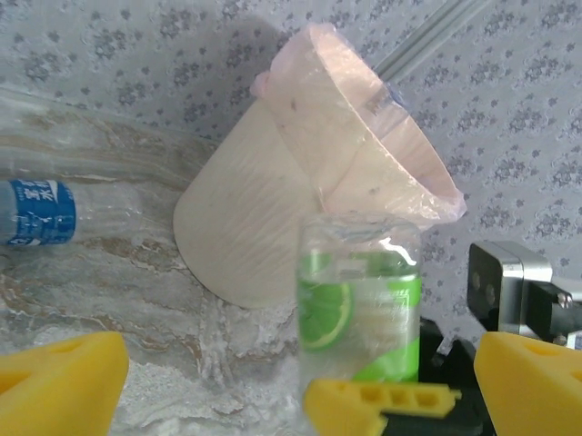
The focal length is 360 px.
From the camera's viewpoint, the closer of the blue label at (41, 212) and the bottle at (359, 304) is the bottle.
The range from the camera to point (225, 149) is 43 centimetres.
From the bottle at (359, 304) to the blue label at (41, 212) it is 30 centimetres.
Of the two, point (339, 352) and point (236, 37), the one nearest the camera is point (339, 352).
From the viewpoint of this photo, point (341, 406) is 15 centimetres away.
